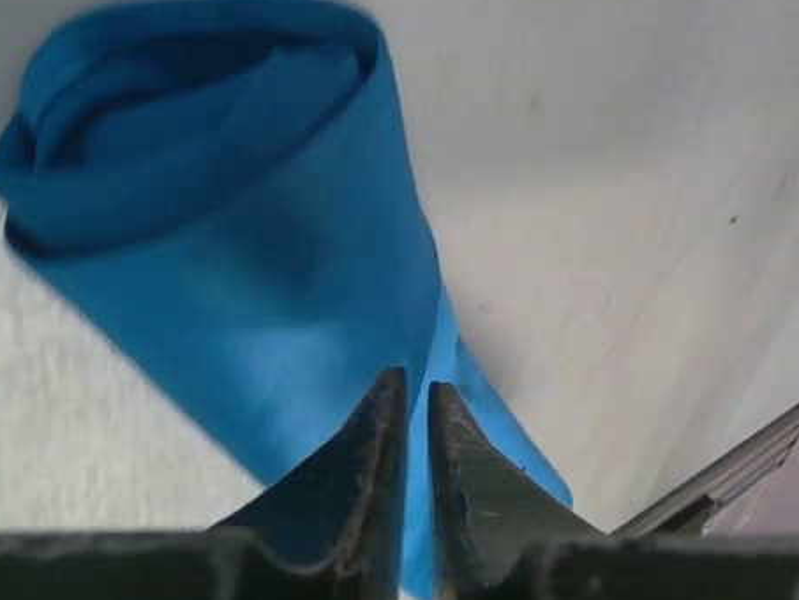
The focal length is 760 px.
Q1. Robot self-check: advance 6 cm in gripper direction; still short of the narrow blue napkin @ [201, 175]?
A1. Nope.

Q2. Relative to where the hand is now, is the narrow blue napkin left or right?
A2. Left.

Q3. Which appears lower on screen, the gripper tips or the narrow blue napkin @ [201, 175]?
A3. The gripper tips.

